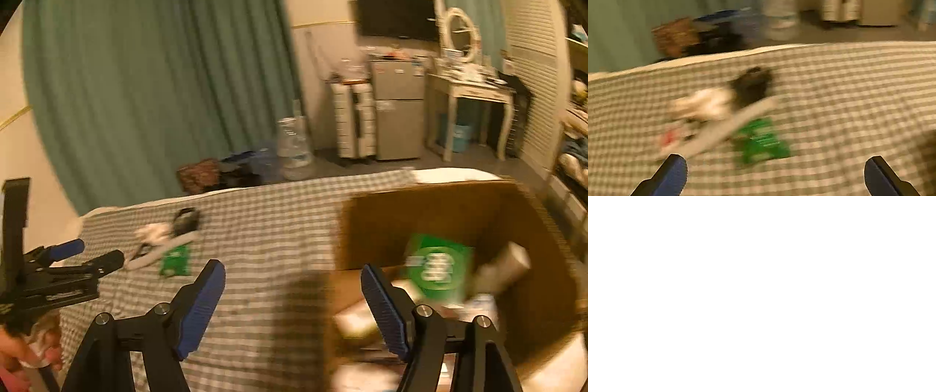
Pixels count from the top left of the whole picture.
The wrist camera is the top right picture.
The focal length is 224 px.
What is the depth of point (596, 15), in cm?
74.1
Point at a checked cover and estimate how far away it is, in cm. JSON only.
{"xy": [820, 82], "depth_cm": 41.1}
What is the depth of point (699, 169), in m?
0.31
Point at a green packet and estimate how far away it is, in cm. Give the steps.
Position in the image: (760, 143)
Edge pixels: (741, 158), (777, 134)
Size in pixels = sqrt((777 - 741)**2 + (158 - 134)**2) = 43 px
Actual size ~ 6.5 cm
Depth = focal length * actual size / size in pixels = 224 * 6.5 / 43 = 33.9 cm
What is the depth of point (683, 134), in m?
0.35
